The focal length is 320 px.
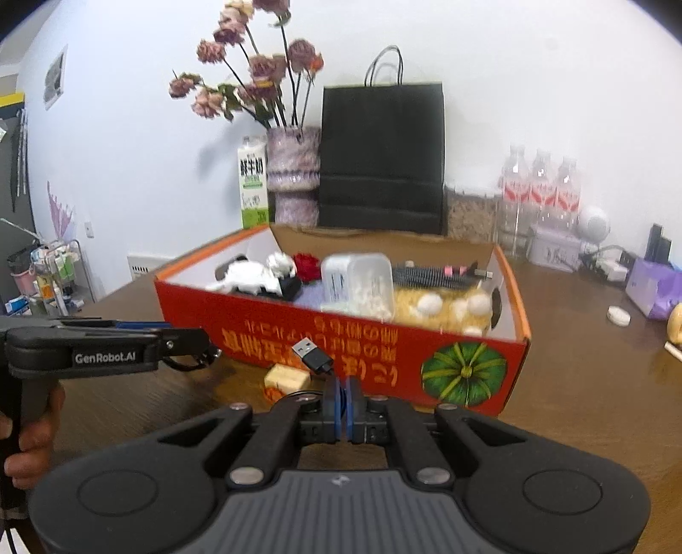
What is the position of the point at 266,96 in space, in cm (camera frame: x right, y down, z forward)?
(-15.2, -42.4, 52.1)

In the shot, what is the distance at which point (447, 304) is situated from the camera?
10.84 inches

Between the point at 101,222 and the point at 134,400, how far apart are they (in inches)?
56.95

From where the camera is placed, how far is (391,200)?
608 millimetres

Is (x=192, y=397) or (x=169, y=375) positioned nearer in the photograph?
(x=192, y=397)

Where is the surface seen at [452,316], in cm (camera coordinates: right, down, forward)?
(10.1, 0.8, 27.7)

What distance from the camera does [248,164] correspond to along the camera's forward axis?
0.693m

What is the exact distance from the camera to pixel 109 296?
0.424 m

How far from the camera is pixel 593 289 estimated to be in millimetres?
431

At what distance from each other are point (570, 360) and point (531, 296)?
161 mm

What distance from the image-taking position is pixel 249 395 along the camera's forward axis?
244mm

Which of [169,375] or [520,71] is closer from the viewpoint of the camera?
[169,375]

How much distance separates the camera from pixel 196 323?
10.93 inches

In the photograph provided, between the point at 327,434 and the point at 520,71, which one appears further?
the point at 520,71

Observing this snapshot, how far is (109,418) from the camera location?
0.207m

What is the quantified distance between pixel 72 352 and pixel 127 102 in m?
1.315

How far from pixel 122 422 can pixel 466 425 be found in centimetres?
26.1

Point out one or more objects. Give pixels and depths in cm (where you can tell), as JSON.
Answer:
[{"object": "cream rectangular block", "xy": [287, 377], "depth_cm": 24.4}, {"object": "black USB cable", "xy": [313, 358]}, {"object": "red box", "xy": [384, 362], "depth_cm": 22.2}]
